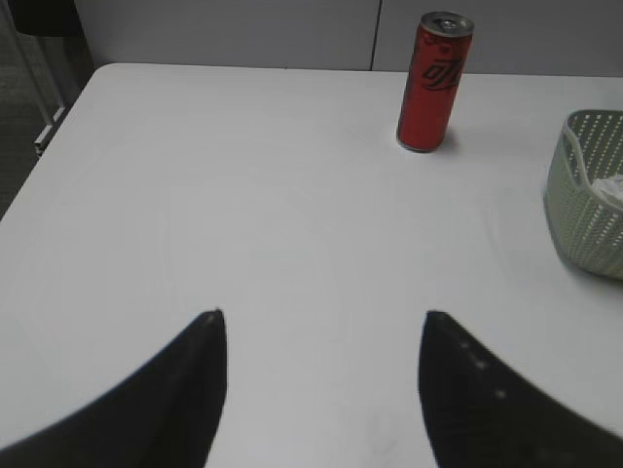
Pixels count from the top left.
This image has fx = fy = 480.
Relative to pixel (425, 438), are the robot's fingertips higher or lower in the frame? higher
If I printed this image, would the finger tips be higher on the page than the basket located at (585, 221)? no
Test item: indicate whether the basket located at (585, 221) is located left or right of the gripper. right
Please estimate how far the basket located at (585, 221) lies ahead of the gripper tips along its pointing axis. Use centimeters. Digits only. 24.8
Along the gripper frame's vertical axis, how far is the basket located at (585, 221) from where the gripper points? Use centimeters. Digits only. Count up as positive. -5.9
